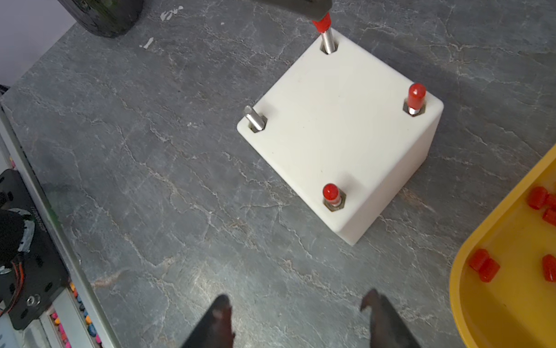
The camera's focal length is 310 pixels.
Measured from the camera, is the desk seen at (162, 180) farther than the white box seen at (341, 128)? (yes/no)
yes

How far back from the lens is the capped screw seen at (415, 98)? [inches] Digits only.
7.4

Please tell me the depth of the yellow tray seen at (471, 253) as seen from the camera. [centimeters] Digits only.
21.2

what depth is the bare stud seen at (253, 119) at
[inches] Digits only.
8.8

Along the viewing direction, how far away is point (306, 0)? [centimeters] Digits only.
16.1

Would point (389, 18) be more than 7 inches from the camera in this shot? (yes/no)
yes

